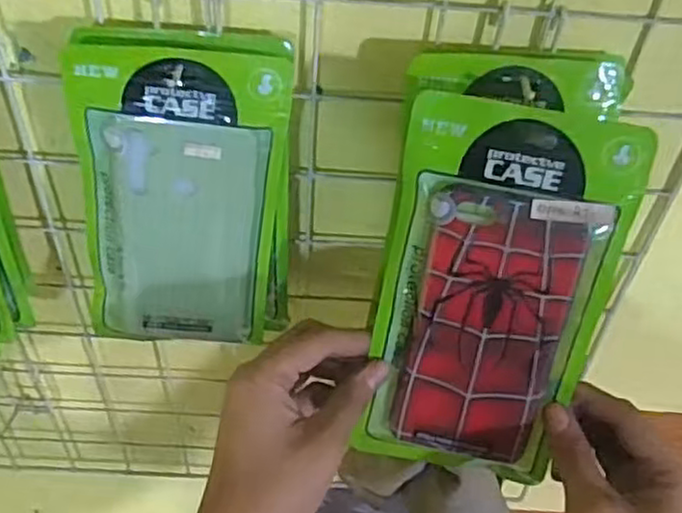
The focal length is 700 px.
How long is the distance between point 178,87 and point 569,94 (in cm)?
20.3

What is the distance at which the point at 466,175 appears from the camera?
0.34m

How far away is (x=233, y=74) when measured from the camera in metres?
0.35

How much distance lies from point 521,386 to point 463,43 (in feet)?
0.61

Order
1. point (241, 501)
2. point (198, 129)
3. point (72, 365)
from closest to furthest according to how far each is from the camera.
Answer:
1. point (241, 501)
2. point (198, 129)
3. point (72, 365)

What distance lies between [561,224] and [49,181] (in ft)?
1.06

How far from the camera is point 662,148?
1.412ft

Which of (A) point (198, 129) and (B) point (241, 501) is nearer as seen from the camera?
(B) point (241, 501)

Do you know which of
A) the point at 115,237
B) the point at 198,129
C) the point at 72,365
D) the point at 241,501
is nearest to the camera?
the point at 241,501

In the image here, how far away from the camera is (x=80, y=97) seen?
14.06 inches

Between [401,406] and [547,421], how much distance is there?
79 mm

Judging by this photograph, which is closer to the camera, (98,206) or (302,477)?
(302,477)

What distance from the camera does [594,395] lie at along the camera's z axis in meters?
0.38

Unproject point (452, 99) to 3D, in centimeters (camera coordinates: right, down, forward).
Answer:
(5.3, -7.4, 33.2)

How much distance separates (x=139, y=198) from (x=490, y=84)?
0.672 feet

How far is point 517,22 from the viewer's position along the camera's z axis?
370mm

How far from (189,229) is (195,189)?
3.0 centimetres

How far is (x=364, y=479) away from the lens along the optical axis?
2.033 feet

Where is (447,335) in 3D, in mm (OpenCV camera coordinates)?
(56, 41, 365)

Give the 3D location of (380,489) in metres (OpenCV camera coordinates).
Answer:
(0.036, 0.207, 0.622)

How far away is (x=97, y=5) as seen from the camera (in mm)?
369

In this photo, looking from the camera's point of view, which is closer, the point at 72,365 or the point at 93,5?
the point at 93,5

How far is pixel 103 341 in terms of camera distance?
58.3cm
